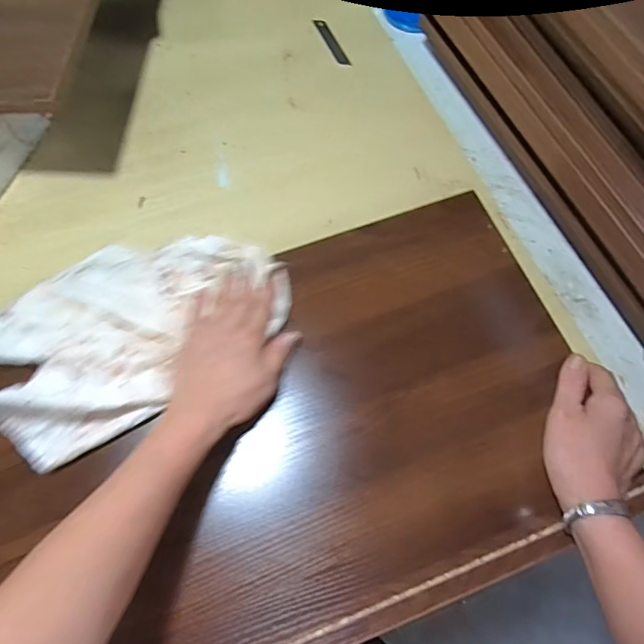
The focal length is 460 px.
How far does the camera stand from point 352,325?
0.456 m

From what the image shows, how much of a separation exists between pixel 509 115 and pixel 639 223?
7.33 inches

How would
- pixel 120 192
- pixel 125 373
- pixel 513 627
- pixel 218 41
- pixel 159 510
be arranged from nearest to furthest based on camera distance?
pixel 159 510, pixel 125 373, pixel 120 192, pixel 218 41, pixel 513 627

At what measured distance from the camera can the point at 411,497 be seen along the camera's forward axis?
15.57 inches

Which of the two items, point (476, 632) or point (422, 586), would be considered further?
point (476, 632)

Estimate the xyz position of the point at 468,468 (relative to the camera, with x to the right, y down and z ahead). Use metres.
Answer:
(0.128, 0.128, 0.401)

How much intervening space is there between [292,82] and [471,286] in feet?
1.316

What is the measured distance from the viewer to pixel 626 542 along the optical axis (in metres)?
0.324

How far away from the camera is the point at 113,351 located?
40.6 centimetres

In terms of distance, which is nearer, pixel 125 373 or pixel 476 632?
pixel 125 373

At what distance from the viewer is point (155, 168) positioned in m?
0.584

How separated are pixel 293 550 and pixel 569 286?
42.1cm

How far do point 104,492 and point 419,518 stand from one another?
0.821 ft

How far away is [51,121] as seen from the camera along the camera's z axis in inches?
23.54

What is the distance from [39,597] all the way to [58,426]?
17.3 cm

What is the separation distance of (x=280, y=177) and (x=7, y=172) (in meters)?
0.334

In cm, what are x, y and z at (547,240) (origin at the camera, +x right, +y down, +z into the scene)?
(27.7, -10.0, 56.0)

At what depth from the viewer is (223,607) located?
0.367 m

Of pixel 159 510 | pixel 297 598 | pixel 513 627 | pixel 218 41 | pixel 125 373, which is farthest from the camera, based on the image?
pixel 513 627

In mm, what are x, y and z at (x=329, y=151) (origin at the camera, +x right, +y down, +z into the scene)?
(10, -225, 601)

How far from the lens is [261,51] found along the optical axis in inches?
26.21

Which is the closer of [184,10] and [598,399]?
[598,399]

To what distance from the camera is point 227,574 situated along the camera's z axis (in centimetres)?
37.5
